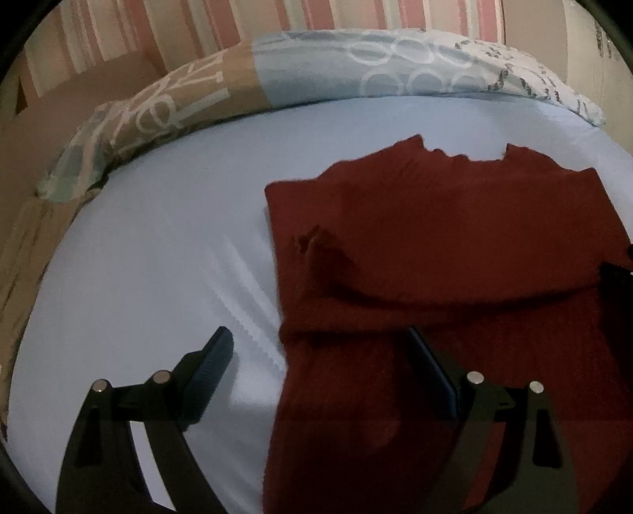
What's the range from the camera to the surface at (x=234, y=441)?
10.4 cm
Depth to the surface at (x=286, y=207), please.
19.2 cm
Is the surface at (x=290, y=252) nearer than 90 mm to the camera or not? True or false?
false
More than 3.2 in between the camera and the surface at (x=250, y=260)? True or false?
true
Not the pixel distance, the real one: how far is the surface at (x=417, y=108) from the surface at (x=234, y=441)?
49.8 cm
